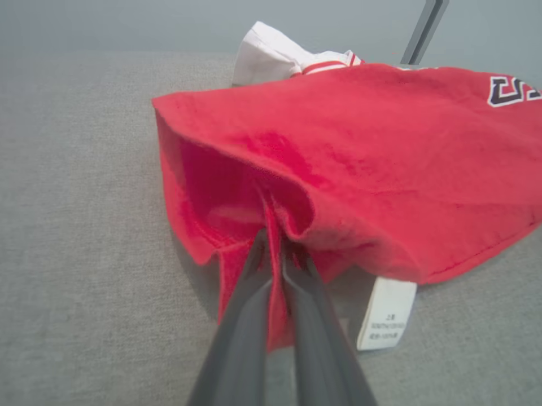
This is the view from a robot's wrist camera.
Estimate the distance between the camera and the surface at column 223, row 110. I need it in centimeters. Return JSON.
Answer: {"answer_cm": 15}
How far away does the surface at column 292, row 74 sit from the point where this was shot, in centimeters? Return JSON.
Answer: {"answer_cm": 20}
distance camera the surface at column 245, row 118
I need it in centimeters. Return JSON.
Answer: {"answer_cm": 15}
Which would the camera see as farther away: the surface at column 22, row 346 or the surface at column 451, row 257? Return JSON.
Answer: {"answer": "surface at column 451, row 257"}
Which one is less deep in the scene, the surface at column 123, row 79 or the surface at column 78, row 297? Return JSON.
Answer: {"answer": "surface at column 78, row 297"}
